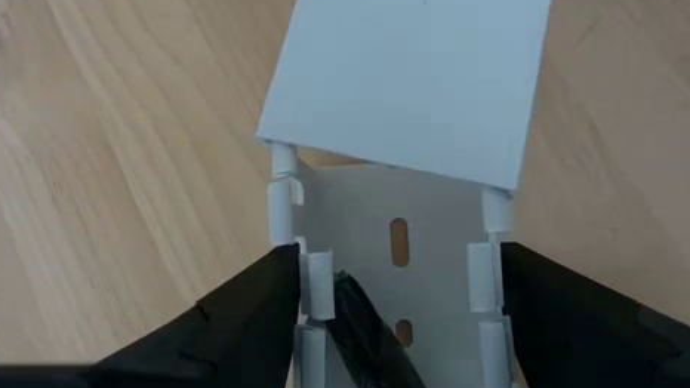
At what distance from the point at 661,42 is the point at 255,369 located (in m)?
0.130

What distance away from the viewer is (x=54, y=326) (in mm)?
148

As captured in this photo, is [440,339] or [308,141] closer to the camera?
[308,141]

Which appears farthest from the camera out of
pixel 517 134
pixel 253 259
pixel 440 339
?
pixel 253 259

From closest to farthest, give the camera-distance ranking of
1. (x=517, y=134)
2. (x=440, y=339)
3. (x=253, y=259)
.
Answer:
(x=517, y=134) → (x=440, y=339) → (x=253, y=259)

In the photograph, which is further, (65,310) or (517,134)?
(65,310)

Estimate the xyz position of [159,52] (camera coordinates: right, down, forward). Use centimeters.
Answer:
(-5.8, -4.5, 15.1)

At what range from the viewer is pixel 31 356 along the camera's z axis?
14.8 cm

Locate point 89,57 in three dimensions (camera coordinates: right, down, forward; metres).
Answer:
(-0.082, -0.044, 0.156)

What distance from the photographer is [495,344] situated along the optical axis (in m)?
0.093

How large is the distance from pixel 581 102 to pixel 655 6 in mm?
34

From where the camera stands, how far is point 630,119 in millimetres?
123

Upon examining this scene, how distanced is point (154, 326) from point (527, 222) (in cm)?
10.9

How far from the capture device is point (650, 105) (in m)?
0.123

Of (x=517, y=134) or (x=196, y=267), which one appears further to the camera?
(x=196, y=267)

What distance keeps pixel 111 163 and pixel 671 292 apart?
16.1 centimetres

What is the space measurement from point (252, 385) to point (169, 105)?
4.02 inches

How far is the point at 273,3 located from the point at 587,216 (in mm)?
109

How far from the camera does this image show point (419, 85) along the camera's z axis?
8.7 cm

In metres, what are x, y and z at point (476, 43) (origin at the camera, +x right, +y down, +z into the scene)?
(0.024, -0.028, 0.087)

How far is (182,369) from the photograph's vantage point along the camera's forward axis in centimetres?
5.5

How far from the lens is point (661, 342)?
0.203ft

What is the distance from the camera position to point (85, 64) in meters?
0.156
